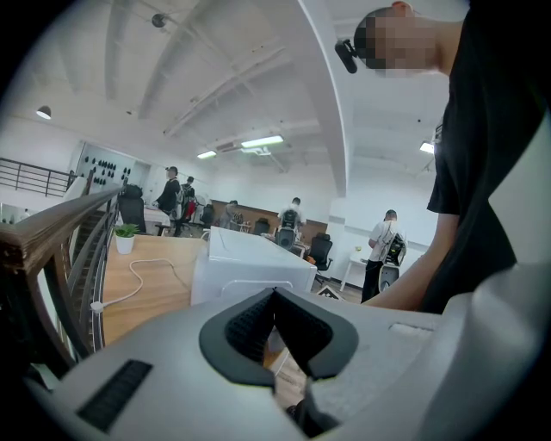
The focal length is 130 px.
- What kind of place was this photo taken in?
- An open indoor office or workshop
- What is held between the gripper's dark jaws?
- Nothing clearly visible
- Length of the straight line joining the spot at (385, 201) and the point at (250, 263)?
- Somewhere around 3.62 m.
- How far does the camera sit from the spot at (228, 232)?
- The depth is 0.60 m.
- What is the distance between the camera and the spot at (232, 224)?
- About 4.25 m.
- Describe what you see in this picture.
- A wide, round-edged view shows a bright indoor room with a white ceiling and hanging lights. A person in a black T-shirt stands close by on the right, and several other people stand further back, some wearing backpacks. On the left, a wooden surface with a small potted plant and a white cable sits beside a railing, with a large white boxy object near the middle.
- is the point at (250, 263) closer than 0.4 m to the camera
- Yes.
